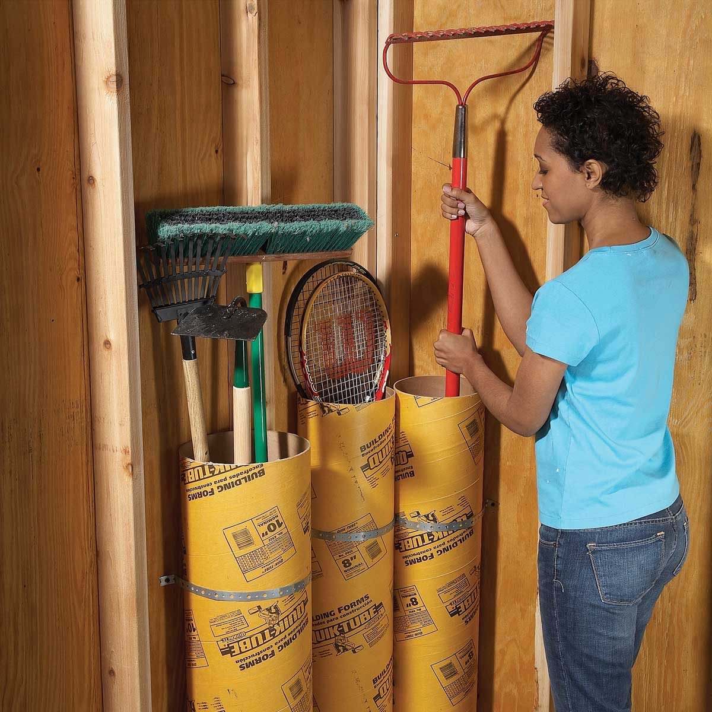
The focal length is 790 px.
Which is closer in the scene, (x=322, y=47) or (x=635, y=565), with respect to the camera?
(x=635, y=565)

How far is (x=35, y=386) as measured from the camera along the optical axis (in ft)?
3.88

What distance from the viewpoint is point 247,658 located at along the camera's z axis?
1336 mm

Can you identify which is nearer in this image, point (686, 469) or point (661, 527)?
point (661, 527)

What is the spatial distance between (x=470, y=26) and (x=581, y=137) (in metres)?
0.60

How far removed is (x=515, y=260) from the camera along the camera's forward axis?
1744 mm

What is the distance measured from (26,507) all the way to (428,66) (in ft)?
4.06

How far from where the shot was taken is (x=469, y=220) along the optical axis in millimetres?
1618

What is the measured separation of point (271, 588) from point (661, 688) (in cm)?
97

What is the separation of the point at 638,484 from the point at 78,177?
3.28 feet

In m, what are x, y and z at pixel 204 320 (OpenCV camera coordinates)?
(-0.23, -0.05, 1.21)

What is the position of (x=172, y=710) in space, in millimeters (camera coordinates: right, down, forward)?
(-340, 659, 1475)

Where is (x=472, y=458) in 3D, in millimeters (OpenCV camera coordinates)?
(251, 222, 1708)

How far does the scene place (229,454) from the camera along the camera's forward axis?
147cm

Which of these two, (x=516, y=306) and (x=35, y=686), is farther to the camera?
(x=516, y=306)

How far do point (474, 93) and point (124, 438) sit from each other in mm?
1061

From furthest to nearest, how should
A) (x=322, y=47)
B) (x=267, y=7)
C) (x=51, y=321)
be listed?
(x=322, y=47) → (x=267, y=7) → (x=51, y=321)

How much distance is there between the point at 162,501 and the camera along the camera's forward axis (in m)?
1.40

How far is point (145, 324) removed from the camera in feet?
4.34

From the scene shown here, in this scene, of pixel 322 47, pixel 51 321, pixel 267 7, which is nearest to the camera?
pixel 51 321

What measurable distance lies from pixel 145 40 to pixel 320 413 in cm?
73

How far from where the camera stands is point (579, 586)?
1285 millimetres

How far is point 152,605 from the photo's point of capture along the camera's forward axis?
55.1 inches
